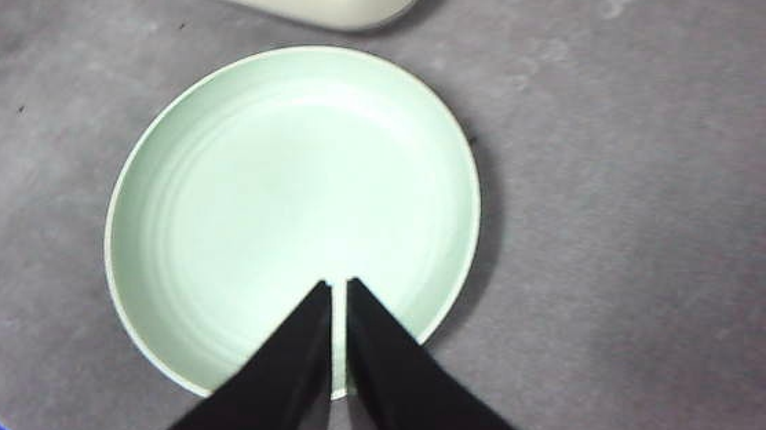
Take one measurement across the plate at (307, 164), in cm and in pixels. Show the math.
Real span ≈ 19.7 cm
Opposite edges: (108, 219), (478, 223)
Apparent span = √((478 - 108)² + (223 - 219)²) = 370 px
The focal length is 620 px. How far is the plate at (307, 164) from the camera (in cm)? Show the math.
Distance from the camera = focal length × real span / apparent span = 620 × 19.7 / 370 = 33.0 cm
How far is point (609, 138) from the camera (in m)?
0.334
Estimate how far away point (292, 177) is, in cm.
35.7
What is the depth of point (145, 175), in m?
0.356
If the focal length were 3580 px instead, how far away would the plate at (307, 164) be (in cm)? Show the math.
Distance from the camera = focal length × real span / apparent span = 3580 × 19.7 / 370 = 190.6 cm
